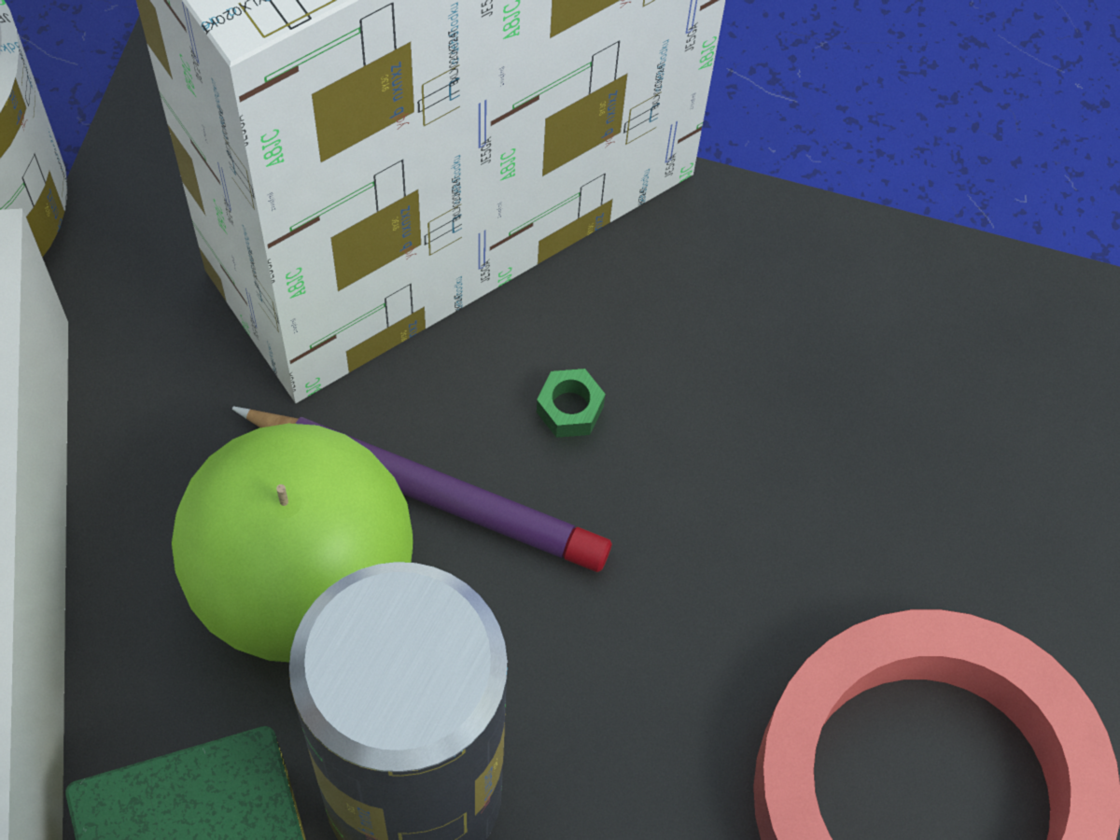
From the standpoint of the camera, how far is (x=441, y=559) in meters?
0.649

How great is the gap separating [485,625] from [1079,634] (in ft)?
0.768

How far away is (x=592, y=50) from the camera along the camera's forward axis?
593 millimetres

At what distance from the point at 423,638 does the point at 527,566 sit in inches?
6.02

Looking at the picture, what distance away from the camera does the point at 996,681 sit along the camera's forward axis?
24.44 inches

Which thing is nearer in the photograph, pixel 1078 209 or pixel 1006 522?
pixel 1006 522

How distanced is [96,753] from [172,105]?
19.6cm

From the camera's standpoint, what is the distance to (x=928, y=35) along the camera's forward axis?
2.425 feet

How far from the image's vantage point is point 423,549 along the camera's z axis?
2.133 ft

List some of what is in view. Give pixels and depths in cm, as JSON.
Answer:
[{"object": "nut", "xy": [575, 385], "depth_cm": 66.9}]

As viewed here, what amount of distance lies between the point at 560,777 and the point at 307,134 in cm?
21.2

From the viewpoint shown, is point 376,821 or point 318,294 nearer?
point 376,821

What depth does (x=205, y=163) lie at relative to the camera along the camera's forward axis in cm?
58.5

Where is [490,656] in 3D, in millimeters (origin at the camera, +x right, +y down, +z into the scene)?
(-17, 57, 497)

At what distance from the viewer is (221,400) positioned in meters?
0.669

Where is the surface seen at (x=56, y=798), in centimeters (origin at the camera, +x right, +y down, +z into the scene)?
(-14.8, 11.1, 60.3)

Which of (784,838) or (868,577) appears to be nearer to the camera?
(784,838)

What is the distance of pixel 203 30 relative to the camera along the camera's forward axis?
0.496 metres
